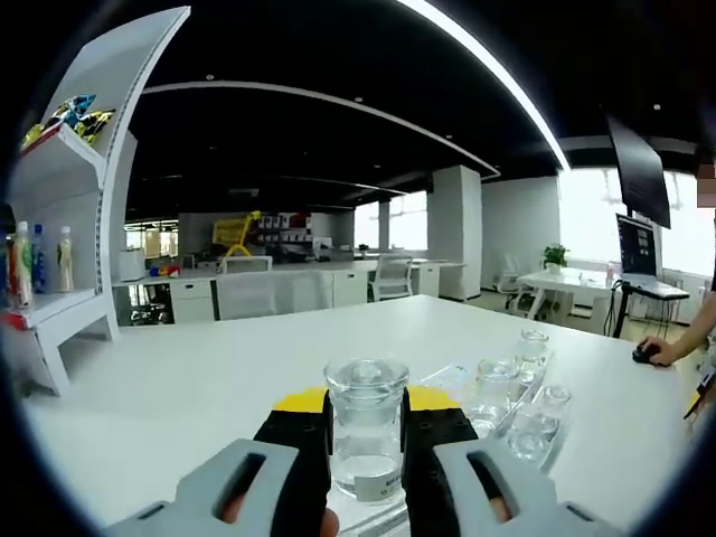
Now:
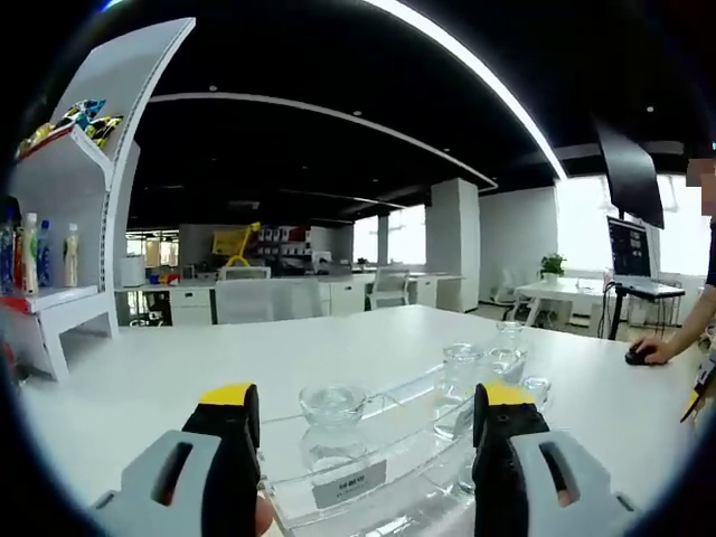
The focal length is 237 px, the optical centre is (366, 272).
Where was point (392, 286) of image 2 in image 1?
[394, 274]
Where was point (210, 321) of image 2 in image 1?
[212, 314]
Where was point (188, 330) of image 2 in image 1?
[191, 328]
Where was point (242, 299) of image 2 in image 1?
[244, 290]
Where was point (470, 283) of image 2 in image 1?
[472, 270]
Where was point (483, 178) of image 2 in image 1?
[486, 166]
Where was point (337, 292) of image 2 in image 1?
[340, 280]
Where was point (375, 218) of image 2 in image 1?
[376, 204]
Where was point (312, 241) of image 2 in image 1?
[313, 227]
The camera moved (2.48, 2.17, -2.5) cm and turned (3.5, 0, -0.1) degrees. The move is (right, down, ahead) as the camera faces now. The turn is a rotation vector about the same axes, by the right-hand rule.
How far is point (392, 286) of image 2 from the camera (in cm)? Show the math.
Match in image 1: (394, 274)
Lens distortion: small
Corrected for the turn = (394, 274) rotated by (-3.5, 0, 0.1) degrees = (394, 289)
Disparity in y = 289 - 286 = 3 px, too small to triangulate
Depth by eye: about 263.3 cm
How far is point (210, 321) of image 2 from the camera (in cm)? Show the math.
Match in image 1: (212, 314)
Lens distortion: too large to triangulate
Depth by eye: about 174.5 cm
